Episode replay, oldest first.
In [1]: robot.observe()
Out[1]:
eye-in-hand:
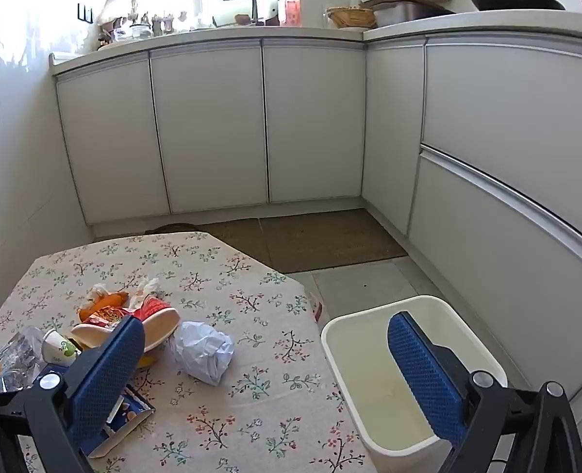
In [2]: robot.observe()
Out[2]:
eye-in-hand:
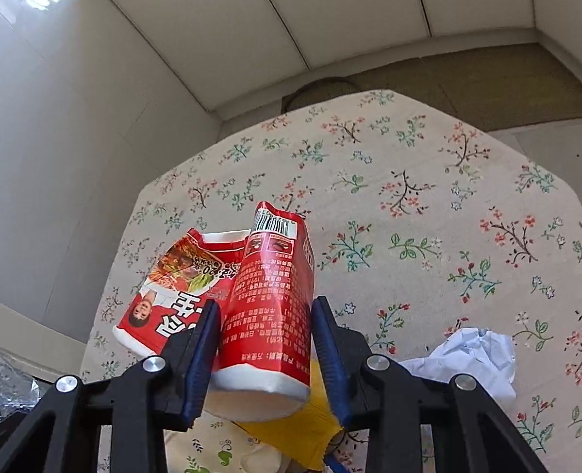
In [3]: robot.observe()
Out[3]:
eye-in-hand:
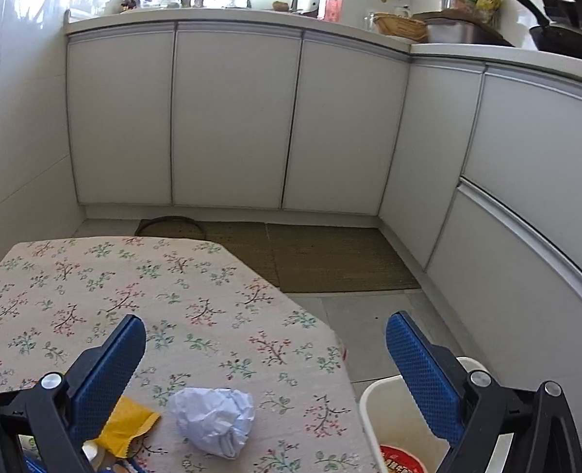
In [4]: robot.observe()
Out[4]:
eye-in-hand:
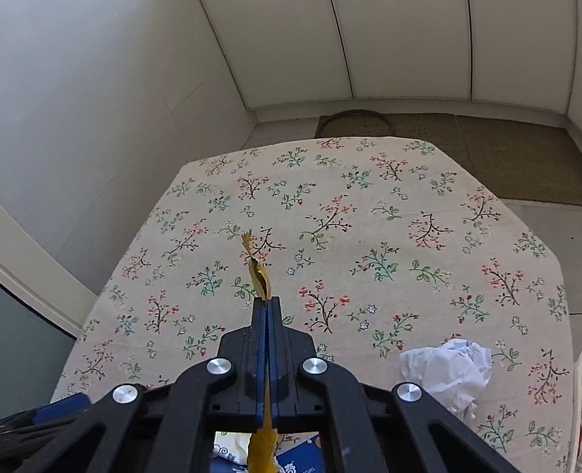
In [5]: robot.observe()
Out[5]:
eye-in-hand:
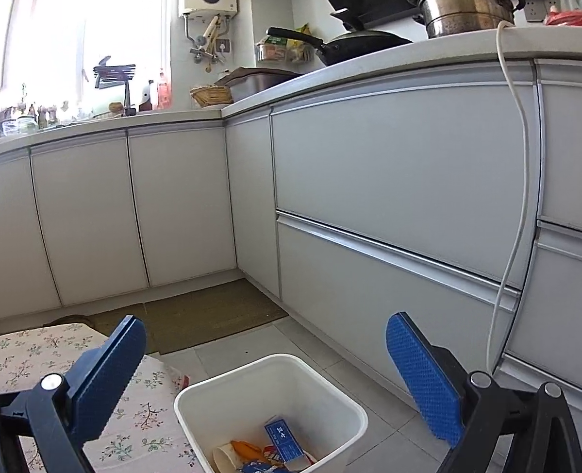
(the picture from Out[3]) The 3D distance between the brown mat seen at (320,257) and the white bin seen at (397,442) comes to 26.4 inches.
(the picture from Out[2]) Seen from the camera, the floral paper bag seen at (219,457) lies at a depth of 6.6 inches.
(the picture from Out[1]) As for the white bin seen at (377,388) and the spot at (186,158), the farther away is the spot at (186,158).
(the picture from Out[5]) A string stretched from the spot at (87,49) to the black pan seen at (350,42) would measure 60.6 inches.
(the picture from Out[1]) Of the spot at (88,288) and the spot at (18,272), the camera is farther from the spot at (18,272).
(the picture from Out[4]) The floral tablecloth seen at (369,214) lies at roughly 14.0 inches from the camera.
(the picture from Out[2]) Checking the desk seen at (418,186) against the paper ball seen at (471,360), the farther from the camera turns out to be the desk.
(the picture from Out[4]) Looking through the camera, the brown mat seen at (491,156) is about 28.2 inches away.
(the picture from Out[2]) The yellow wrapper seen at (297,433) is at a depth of 6.7 inches.
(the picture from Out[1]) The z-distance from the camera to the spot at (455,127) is 25.1 inches.
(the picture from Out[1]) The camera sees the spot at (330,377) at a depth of 13.2 inches.
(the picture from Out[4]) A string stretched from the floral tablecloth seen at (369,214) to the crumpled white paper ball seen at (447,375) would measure 8.6 inches.
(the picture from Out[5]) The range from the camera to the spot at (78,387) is 2.3 inches.
